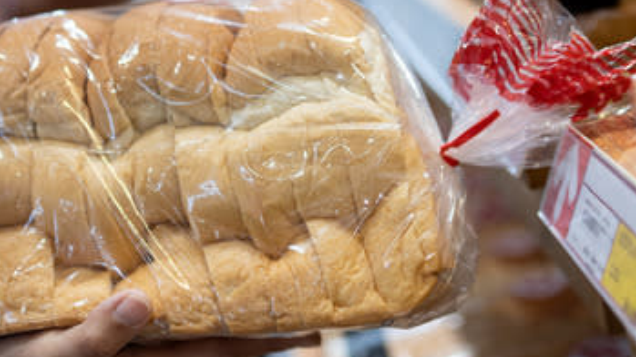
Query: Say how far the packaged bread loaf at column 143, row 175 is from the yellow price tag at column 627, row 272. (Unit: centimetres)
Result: 20.1 centimetres
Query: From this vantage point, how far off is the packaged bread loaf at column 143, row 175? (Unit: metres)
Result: 0.442 metres
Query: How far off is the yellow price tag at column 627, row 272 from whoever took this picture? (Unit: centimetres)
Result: 34.6 centimetres
